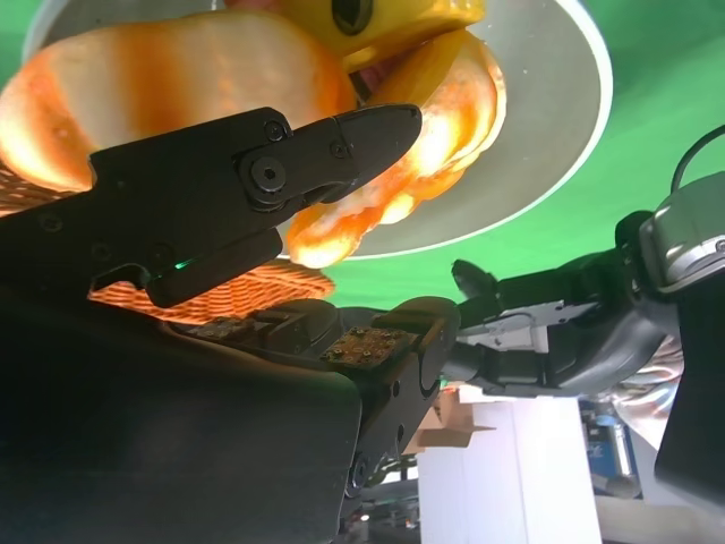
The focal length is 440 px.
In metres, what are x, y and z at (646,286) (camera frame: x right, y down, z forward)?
(0.139, 0.008, 0.218)

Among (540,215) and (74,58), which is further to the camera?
(540,215)

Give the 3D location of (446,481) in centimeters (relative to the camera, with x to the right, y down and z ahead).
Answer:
(46.4, 124.0, 258.2)

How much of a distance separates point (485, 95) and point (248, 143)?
3.40 inches

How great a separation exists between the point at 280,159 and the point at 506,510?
2.648 metres

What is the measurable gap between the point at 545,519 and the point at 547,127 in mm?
2479

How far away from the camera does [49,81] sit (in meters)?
0.110

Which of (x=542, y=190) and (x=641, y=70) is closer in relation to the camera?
(x=542, y=190)

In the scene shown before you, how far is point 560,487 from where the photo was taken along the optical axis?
212.5 centimetres

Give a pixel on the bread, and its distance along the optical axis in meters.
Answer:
[170, 78], 0.116 meters

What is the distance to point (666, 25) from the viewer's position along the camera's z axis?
0.759 feet

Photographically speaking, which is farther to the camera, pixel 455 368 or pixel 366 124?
pixel 455 368

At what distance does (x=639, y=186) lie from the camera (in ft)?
1.314

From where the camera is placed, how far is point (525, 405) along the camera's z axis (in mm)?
2314

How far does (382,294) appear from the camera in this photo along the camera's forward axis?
0.666m

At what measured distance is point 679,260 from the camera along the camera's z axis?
20.0cm

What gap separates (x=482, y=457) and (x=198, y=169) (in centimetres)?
265.3

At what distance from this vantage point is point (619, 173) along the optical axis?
0.377 m
